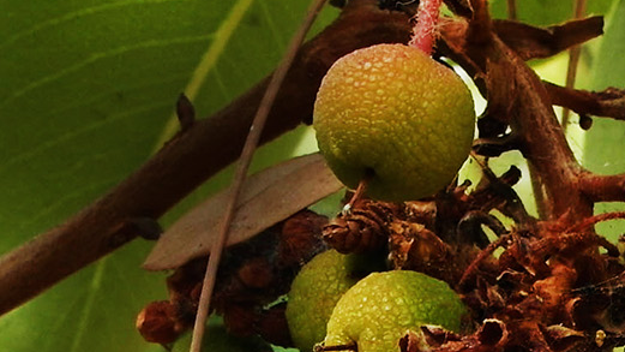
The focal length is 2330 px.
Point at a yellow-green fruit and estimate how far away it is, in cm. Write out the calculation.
Pixel: (394, 121)
Edge pixels: (326, 73), (458, 171)
Apparent size = √((458 − 326)² + (171 − 73)²) = 164 px
Real size ≈ 1.2 cm
Depth = focal length × real size / apparent size = 2330 × 1.2 / 164 = 17.0 cm
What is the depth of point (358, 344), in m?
0.172
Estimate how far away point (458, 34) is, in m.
0.188
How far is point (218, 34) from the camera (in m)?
0.245
